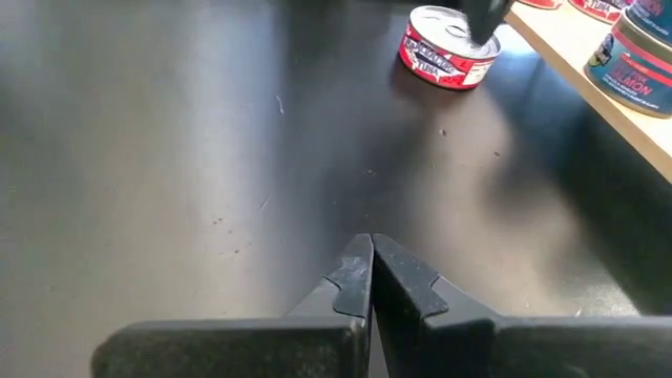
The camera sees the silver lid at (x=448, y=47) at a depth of 11.2 inches.
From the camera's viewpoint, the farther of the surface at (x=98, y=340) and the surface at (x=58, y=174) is the surface at (x=58, y=174).
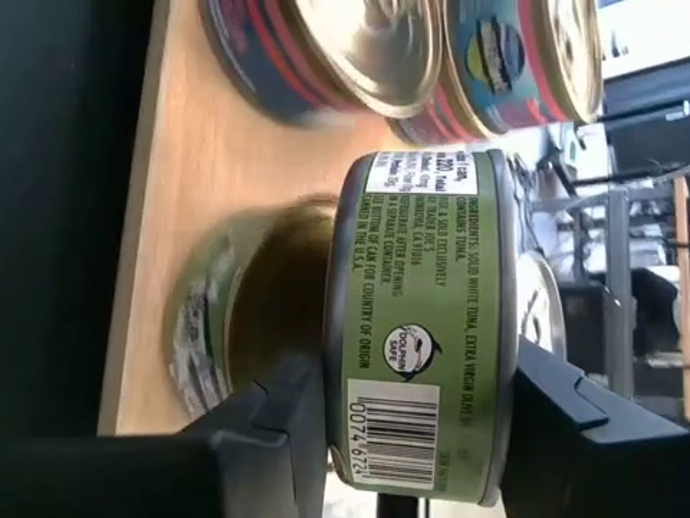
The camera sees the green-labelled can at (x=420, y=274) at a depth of 3.0 inches.
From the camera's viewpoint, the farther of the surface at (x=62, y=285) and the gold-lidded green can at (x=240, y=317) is the surface at (x=62, y=285).
